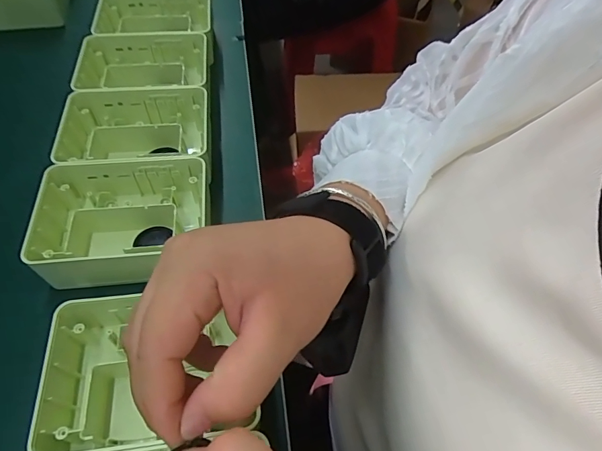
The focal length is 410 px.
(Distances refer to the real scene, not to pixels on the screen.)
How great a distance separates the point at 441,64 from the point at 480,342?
21.7cm

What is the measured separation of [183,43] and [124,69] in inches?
3.06

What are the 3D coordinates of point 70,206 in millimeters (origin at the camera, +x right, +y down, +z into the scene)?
(-219, -18, 394)

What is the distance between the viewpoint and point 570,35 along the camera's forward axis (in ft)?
0.563

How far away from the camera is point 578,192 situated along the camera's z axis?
0.559ft

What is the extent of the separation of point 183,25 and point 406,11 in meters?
1.192

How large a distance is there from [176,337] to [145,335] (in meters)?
0.014

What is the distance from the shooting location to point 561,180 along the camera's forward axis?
17.7 cm

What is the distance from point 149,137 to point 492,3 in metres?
1.725

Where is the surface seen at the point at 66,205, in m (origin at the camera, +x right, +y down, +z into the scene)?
(-0.221, -0.019, 0.391)

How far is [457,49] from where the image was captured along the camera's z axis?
313 mm

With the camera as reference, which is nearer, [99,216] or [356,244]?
[356,244]

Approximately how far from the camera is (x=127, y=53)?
509 millimetres

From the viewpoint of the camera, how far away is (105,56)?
49.8cm

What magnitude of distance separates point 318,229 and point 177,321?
3.33 inches

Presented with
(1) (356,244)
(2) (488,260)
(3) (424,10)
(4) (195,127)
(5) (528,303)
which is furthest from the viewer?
(3) (424,10)

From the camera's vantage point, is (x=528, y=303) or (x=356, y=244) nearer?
(x=528, y=303)

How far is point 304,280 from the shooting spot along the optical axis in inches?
7.30

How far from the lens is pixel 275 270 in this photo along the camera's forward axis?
7.07 inches

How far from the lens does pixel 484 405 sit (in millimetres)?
181

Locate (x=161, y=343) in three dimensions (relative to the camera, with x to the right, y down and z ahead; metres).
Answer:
(-0.055, 0.047, 0.164)

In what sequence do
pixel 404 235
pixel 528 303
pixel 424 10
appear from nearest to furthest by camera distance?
pixel 528 303, pixel 404 235, pixel 424 10

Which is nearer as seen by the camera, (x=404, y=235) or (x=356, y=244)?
(x=356, y=244)
